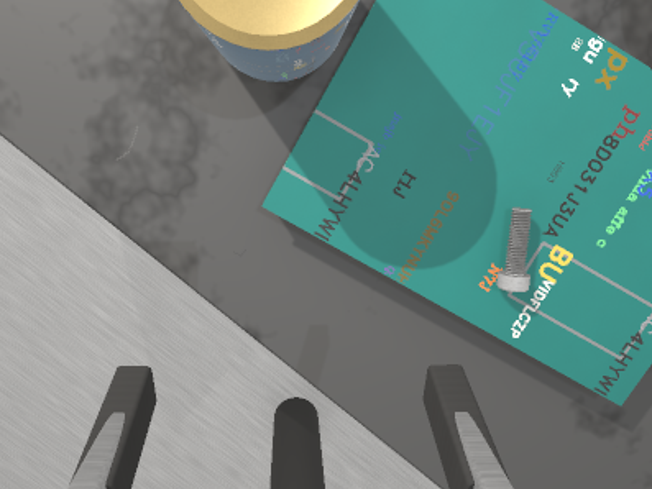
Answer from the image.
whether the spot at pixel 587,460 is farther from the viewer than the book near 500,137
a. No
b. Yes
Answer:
b
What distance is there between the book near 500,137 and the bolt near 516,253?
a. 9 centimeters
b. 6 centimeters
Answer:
b
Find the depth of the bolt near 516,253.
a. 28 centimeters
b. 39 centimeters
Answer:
a
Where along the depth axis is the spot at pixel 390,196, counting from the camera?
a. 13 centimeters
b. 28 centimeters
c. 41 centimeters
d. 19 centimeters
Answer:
b
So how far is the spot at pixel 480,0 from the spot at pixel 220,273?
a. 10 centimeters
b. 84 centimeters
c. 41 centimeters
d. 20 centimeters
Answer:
d
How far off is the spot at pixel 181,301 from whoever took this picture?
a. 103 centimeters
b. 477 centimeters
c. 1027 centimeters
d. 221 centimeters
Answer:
a
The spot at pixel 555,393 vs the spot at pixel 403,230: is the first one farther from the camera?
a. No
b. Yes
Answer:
b
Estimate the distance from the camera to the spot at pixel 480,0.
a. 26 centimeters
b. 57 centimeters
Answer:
a
